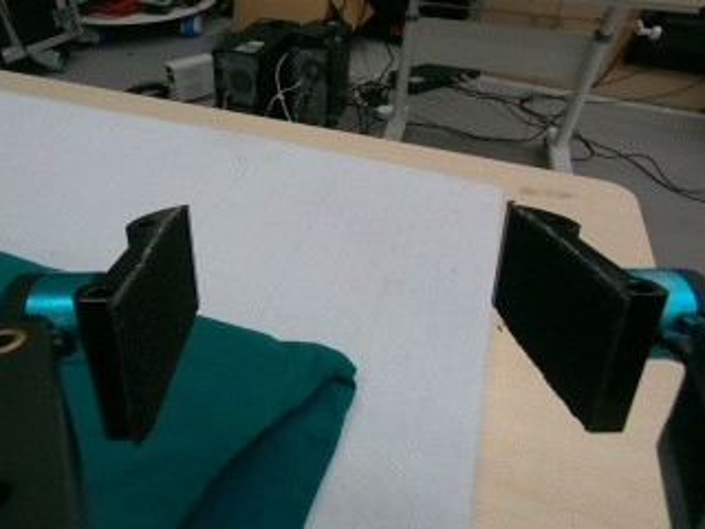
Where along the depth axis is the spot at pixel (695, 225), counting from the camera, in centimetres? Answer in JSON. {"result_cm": 156.2}
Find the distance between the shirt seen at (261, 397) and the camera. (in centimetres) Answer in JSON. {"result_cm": 22.2}
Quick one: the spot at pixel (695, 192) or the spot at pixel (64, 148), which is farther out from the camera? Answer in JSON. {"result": "spot at pixel (695, 192)"}
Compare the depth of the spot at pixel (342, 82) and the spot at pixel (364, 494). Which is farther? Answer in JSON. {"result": "spot at pixel (342, 82)"}
